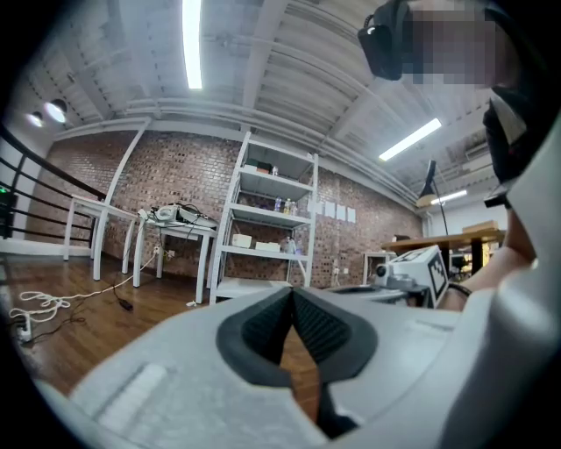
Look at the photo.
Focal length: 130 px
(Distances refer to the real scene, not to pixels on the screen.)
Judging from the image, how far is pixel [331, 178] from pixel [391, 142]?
Just about 1.42m.

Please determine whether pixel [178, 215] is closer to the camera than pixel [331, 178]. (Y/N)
Y

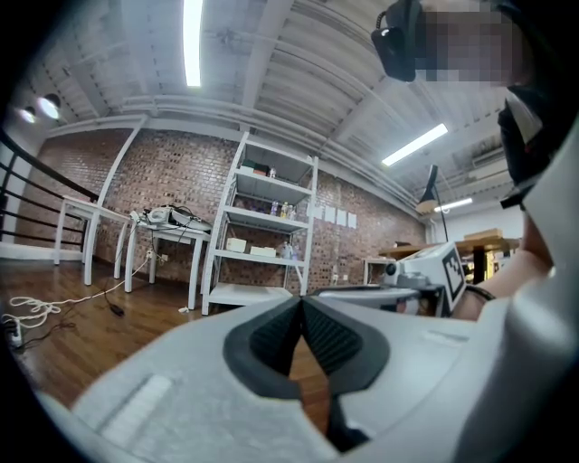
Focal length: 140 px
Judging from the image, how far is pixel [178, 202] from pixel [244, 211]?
Just about 1.08m.

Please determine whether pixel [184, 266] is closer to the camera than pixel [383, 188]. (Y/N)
Y

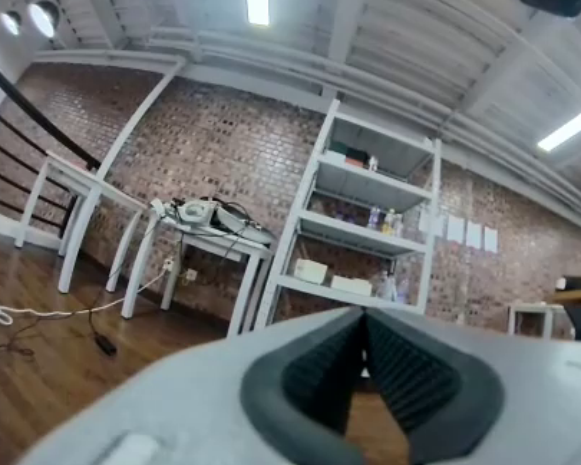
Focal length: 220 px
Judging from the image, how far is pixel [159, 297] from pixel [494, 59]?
Just about 3.61m.

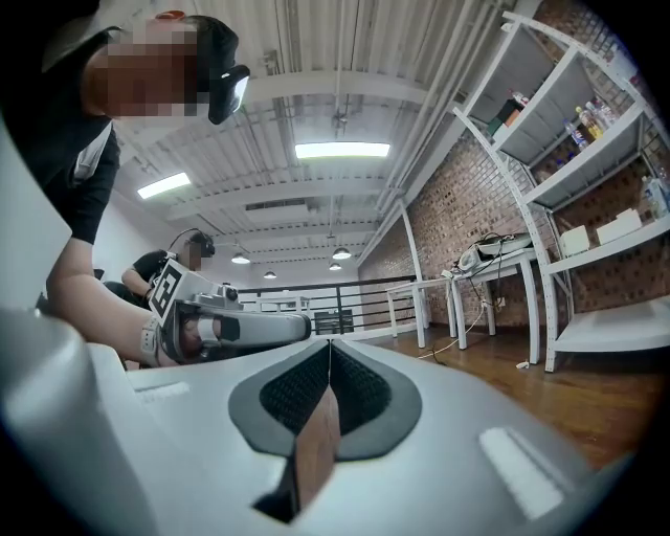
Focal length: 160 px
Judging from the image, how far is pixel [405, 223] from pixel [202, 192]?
Just about 3.82m.

